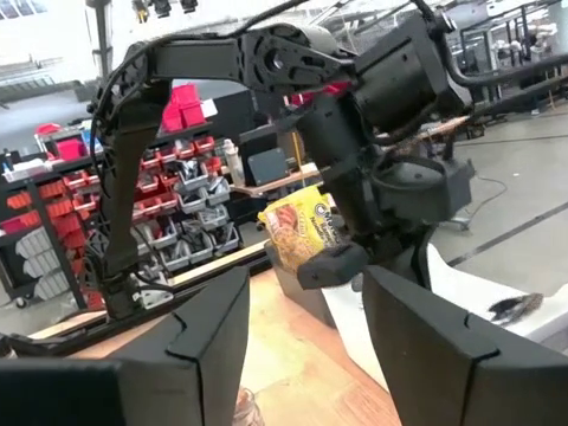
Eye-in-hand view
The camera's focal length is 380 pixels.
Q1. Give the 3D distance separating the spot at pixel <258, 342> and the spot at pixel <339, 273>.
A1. about 252 mm

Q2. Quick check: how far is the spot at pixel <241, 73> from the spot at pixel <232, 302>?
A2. about 299 mm

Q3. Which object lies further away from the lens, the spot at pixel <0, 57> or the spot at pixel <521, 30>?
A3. the spot at pixel <521, 30>

